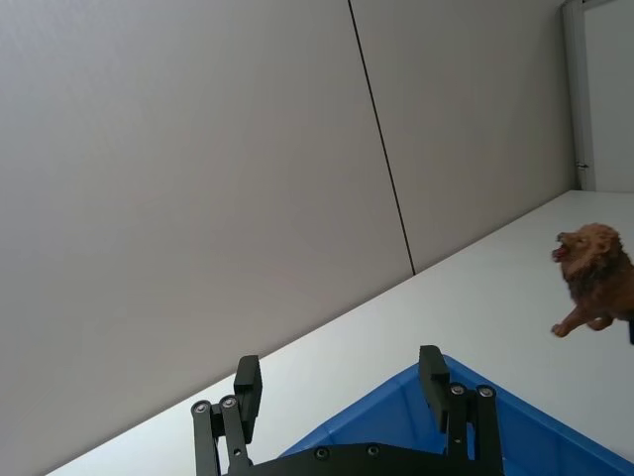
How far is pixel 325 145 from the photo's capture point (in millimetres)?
552

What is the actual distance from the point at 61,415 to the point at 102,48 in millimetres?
416

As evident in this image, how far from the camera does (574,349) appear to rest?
41.1 cm

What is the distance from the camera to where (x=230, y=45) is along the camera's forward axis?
47.8 centimetres

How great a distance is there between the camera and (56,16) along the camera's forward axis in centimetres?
39.9

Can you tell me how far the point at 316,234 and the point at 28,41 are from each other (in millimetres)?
392

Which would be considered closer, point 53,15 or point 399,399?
point 399,399

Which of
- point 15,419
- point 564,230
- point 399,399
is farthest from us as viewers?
point 564,230

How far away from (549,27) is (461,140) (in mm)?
281

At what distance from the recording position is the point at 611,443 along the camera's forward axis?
0.310m

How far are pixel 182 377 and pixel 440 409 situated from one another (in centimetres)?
43.5

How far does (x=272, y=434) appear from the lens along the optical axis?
0.410 metres

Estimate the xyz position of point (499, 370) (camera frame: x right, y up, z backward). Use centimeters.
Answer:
(19.2, -14.6, -41.1)

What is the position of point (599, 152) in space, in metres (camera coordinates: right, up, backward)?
(0.533, 0.152, -0.733)

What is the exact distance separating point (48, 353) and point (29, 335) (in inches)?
1.11

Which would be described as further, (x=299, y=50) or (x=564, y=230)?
(x=564, y=230)

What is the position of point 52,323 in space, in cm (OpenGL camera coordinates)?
(-29.4, -10.1, -42.7)

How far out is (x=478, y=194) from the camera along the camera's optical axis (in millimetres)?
700

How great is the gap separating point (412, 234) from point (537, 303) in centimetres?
21.4

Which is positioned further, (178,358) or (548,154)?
(548,154)

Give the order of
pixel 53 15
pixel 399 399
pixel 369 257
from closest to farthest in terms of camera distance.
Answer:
pixel 399 399 → pixel 53 15 → pixel 369 257

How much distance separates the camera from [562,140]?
0.772m

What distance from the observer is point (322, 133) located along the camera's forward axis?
21.58 inches
